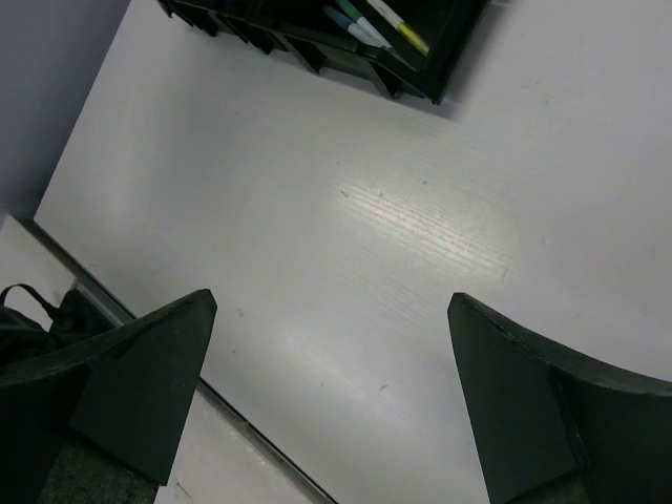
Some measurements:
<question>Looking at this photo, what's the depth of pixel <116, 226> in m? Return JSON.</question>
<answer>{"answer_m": 0.514}</answer>
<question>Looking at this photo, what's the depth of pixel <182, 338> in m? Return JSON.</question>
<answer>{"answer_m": 0.124}</answer>
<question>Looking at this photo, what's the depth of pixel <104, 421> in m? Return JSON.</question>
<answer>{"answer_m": 0.085}</answer>
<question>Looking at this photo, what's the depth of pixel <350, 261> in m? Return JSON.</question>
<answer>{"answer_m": 0.376}</answer>
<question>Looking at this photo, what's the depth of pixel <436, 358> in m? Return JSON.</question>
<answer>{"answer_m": 0.334}</answer>
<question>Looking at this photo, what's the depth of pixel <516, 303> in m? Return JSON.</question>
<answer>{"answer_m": 0.315}</answer>
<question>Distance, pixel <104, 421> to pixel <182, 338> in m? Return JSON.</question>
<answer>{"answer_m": 0.040}</answer>
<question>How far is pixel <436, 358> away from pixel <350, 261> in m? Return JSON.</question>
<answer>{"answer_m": 0.112}</answer>
